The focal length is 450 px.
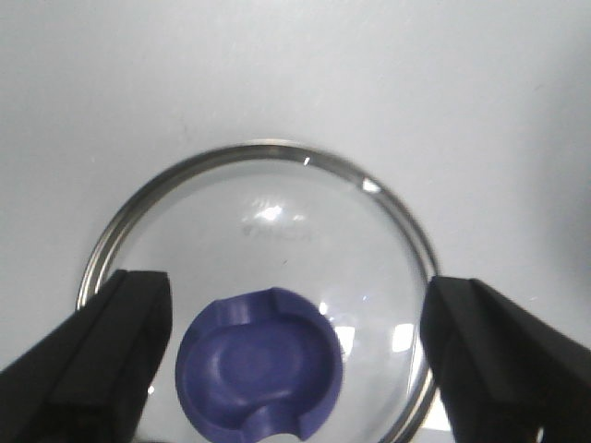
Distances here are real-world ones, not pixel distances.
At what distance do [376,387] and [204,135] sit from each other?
0.475 ft

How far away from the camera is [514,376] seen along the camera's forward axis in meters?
0.076

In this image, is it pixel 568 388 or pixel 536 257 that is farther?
pixel 536 257

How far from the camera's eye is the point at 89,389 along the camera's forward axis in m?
0.068

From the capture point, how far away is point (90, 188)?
211 mm

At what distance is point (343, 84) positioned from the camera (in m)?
0.212

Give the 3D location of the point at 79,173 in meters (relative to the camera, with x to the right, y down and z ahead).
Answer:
(-0.100, -0.013, 0.211)

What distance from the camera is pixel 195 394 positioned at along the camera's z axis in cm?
16.1

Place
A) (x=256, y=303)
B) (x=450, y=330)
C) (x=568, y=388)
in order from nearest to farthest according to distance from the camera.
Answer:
(x=568, y=388) → (x=450, y=330) → (x=256, y=303)

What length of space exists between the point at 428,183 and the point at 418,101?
3.9cm

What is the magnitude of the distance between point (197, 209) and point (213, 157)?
2.6 cm

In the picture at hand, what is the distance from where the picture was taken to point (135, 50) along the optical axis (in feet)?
0.686

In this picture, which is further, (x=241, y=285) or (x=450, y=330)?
(x=241, y=285)

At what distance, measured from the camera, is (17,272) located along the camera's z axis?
21.2 cm

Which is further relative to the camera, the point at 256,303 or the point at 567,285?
the point at 567,285

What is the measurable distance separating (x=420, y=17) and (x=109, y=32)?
5.63 inches

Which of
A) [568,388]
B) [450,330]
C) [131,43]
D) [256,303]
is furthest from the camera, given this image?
[131,43]

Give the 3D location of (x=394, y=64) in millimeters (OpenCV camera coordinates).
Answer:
(46, -64, 212)

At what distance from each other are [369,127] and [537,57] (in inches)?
3.34

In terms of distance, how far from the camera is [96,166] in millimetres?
211

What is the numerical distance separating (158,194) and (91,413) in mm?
153

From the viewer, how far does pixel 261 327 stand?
166 millimetres

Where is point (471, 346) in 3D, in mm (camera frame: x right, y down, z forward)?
(32, 26, 82)
